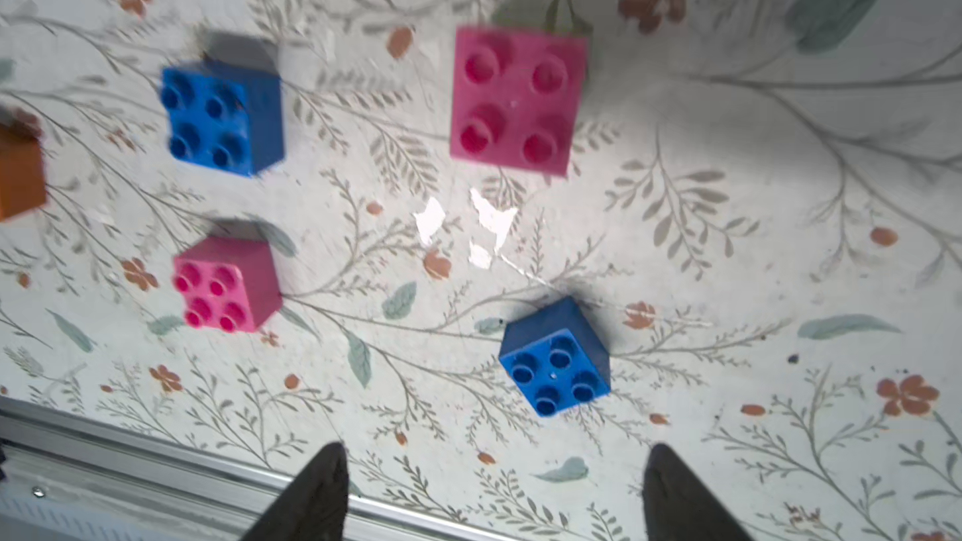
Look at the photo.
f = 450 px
Input: Towing the pink square plastic brick at pixel [517, 71] and the dark blue square lego brick at pixel [552, 356] away from the lens together, is the dark blue square lego brick at pixel [552, 356] the trailing one?
(A) no (B) yes
Output: (A)
Input: With a gradient filter shading the lower part of the frame, which of the pink square plastic brick at pixel [517, 71] or the dark blue square lego brick at pixel [552, 356] receives heavier shading?
(A) the pink square plastic brick (B) the dark blue square lego brick
Output: (B)
